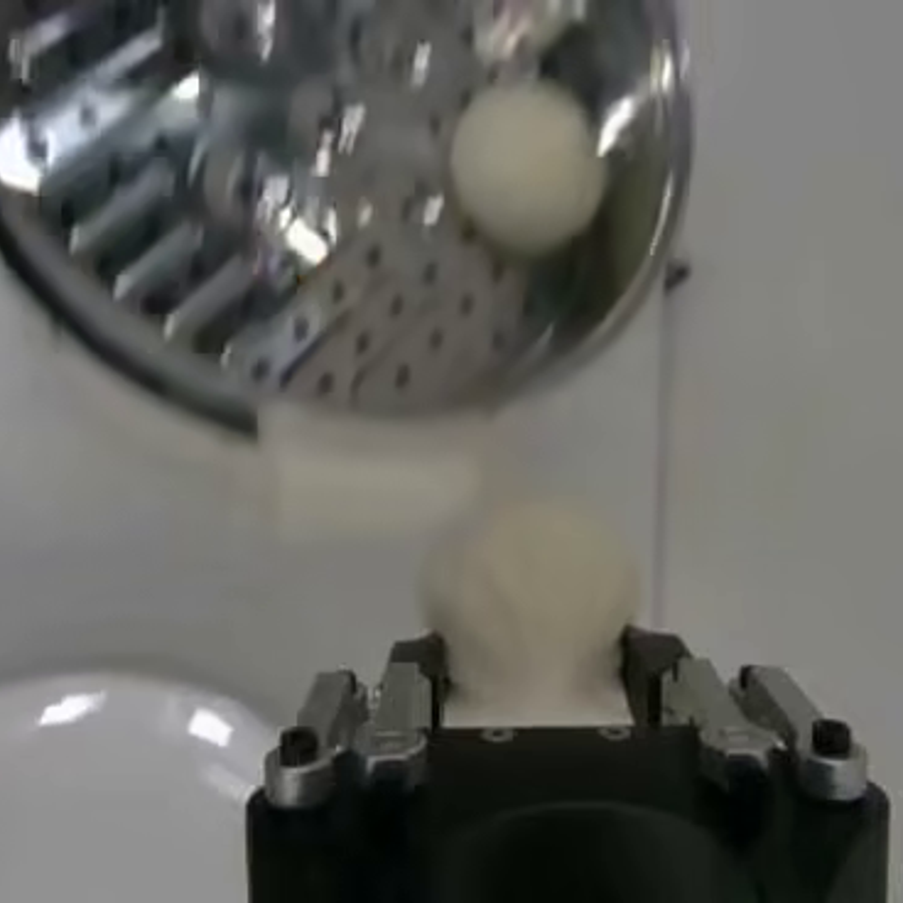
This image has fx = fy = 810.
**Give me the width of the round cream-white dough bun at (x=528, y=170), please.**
7 cm

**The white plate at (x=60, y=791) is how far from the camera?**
40 cm

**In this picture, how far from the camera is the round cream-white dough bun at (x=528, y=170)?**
36 cm

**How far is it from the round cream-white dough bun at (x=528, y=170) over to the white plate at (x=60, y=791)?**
38 cm

